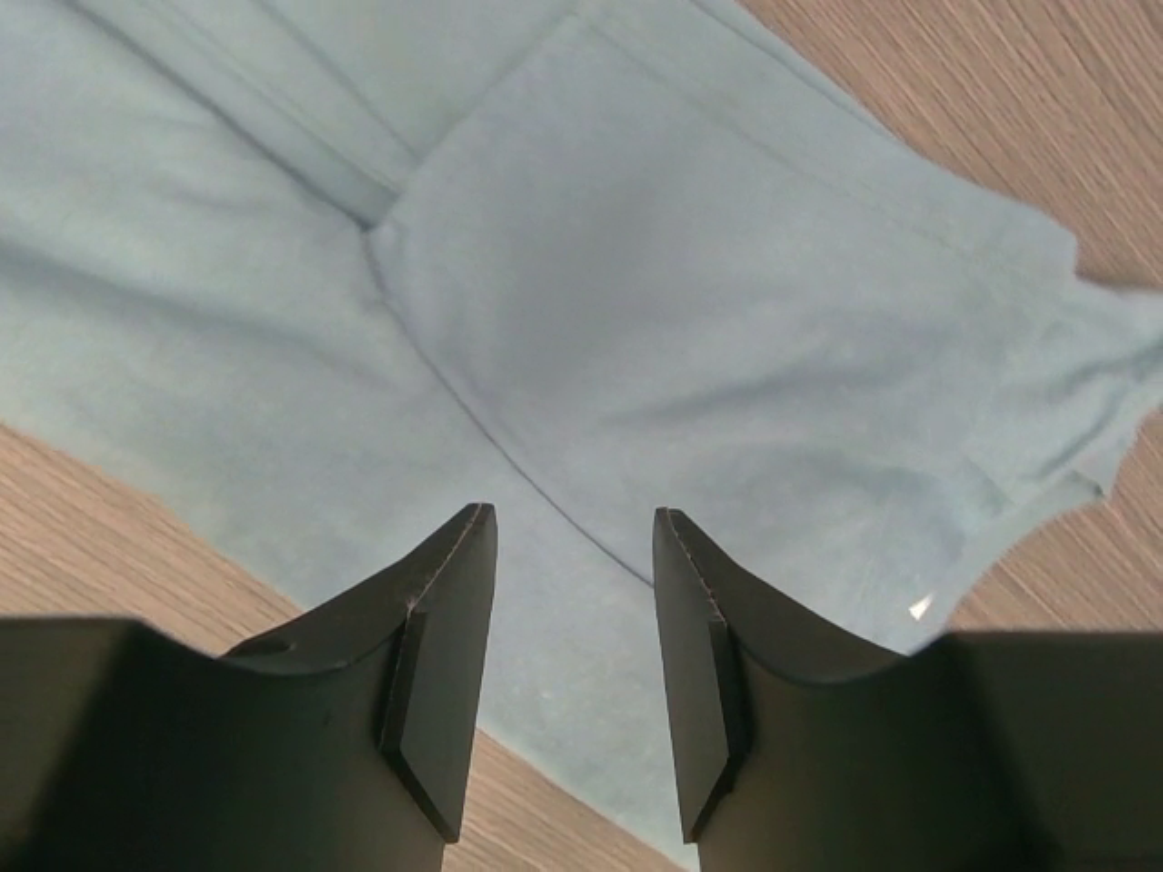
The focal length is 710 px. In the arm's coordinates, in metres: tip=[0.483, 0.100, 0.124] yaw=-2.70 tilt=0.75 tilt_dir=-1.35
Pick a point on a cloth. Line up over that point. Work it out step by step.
Cloth: at (587, 271)
Going straight down, the gripper lands at: (515, 443)
Gap right in the picture ≈ 0.025 m
Gap up in the picture ≈ 0.059 m
Picture right, in the arm's axes = (cos(yaw), sin(yaw)) = (cos(-2.70), sin(-2.70)) = (-0.904, -0.427)
Picture up, in the arm's axes = (-sin(yaw), cos(yaw)) = (0.427, -0.904)
Move = gap right × picture right + gap up × picture up = 0.025 × (-0.904, -0.427) + 0.059 × (0.427, -0.904) = (0.003, -0.064) m
Target = tip + move = (0.483, 0.100) + (0.003, -0.064) = (0.486, 0.036) m
Length of the move = √(0.003² + (-0.064)²) = 0.064 m
Lined up before the move (within 0.02 m)? 0.064 ≥ 0.02, so no
